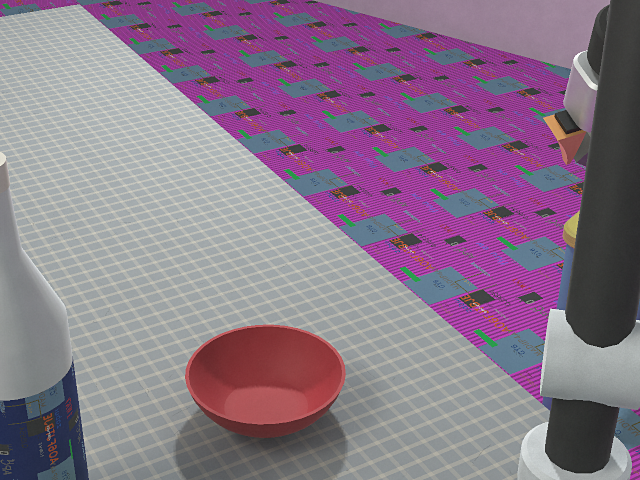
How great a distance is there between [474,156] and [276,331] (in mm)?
2159

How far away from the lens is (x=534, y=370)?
2.20m

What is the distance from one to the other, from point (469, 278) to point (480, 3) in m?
1.53

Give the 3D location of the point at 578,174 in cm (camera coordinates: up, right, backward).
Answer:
(17.8, 70.4, -294.1)

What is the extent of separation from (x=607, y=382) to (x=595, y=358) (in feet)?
0.06

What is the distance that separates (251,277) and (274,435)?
26.3 cm

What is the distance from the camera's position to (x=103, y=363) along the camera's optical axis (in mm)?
962

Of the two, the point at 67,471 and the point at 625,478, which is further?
the point at 625,478

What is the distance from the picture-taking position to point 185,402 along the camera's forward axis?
36.13 inches

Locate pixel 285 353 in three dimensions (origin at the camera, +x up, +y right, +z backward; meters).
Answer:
(-0.099, -0.030, -0.943)

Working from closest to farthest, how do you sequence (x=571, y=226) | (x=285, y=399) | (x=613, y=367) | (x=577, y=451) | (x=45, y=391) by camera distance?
(x=45, y=391)
(x=613, y=367)
(x=577, y=451)
(x=285, y=399)
(x=571, y=226)

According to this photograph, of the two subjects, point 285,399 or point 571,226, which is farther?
point 571,226

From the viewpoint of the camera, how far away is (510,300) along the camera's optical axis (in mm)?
2414

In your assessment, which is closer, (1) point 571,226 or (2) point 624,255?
(2) point 624,255

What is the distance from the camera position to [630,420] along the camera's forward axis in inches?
81.44

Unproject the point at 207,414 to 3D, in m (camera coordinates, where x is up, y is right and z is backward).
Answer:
(-0.138, -0.089, -0.854)

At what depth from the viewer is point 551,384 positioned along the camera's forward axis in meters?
0.76

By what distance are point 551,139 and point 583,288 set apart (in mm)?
2460

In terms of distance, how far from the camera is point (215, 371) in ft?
3.03

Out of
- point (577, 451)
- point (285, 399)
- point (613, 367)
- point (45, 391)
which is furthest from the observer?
point (285, 399)

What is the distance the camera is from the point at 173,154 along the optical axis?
131.9 cm

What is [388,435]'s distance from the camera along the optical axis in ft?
2.90

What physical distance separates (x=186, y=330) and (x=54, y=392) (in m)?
0.31
